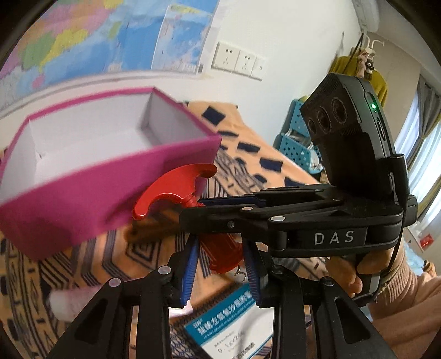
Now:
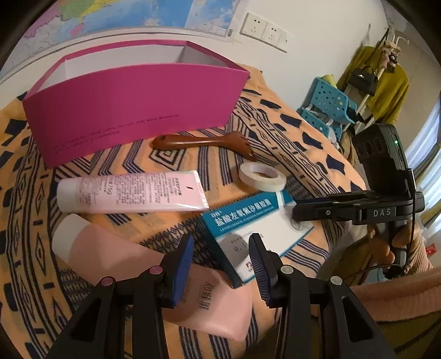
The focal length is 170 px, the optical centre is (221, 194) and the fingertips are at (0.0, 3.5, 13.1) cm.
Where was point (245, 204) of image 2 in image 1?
[224, 305]
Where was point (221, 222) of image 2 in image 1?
[203, 330]
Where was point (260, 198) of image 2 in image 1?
[239, 293]
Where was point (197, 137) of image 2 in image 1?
[172, 222]
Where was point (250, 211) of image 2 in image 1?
[230, 312]
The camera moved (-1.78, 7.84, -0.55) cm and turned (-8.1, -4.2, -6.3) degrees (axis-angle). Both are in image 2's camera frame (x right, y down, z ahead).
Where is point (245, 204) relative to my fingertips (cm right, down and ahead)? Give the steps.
Same point in image 1: (224, 305)
Lens distortion: too large to triangulate
Estimated depth ~ 16.0 cm
Right of the camera = (x - centre x) * depth / focal length = (245 - 221) * 16.0 / 170 = 2.3 cm
Down from the camera = (y - centre y) * depth / focal length = (204 - 194) * 16.0 / 170 = 0.9 cm
Offset = (right, down, depth) - fingertips = (2.3, 0.9, 16.0) - (0.0, 3.5, 13.1) = (2.3, -2.6, 2.9) cm
Between the fingers? no
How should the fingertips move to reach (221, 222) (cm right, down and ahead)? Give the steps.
Same point in image 1: (203, 330)
Lens distortion: too large to triangulate
Estimated depth ~ 13.9 cm
Right of the camera = (x - centre x) * depth / focal length = (221 - 221) * 13.9 / 170 = 0.0 cm
Down from the camera = (y - centre y) * depth / focal length = (222 - 194) * 13.9 / 170 = 2.3 cm
Offset = (right, down, depth) - fingertips = (0.0, 2.3, 13.9) - (0.0, 3.5, 13.1) = (0.0, -1.2, 0.8) cm
Between the fingers? maybe
